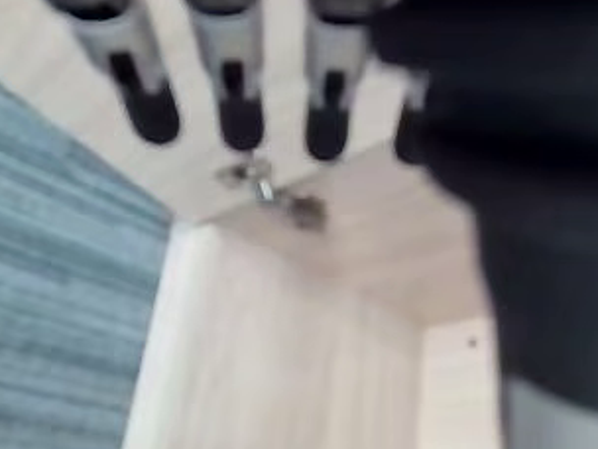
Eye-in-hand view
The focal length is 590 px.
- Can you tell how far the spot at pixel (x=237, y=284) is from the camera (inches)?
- approximately 22.6 inches
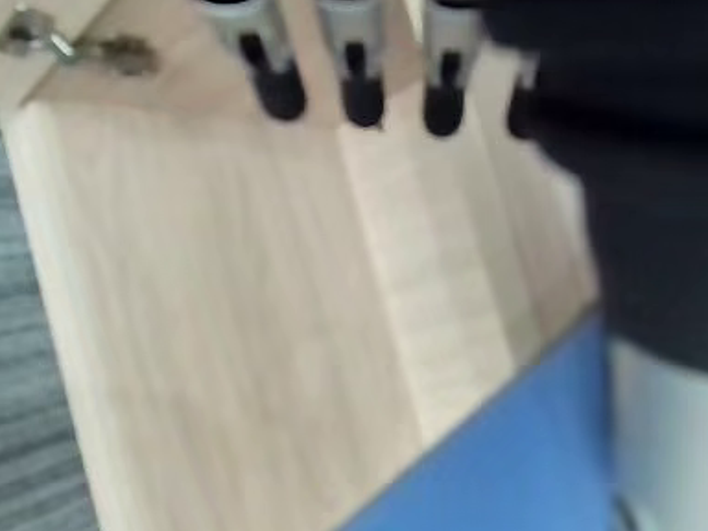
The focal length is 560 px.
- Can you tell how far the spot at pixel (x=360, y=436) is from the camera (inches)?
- approximately 25.8 inches
